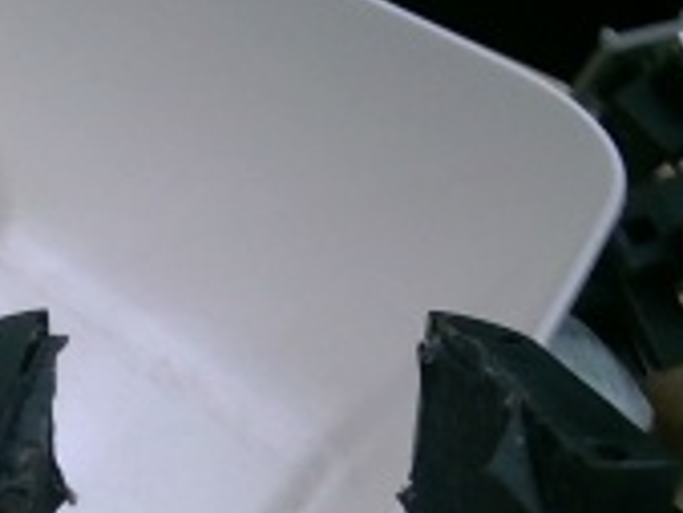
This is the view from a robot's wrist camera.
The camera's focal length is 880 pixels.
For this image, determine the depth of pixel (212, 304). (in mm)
325 mm
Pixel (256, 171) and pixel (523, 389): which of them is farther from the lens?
pixel (256, 171)
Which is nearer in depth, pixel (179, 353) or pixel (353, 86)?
pixel (353, 86)
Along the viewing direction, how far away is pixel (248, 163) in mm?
301 mm
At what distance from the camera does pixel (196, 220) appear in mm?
317 mm
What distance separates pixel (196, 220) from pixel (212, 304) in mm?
32 mm
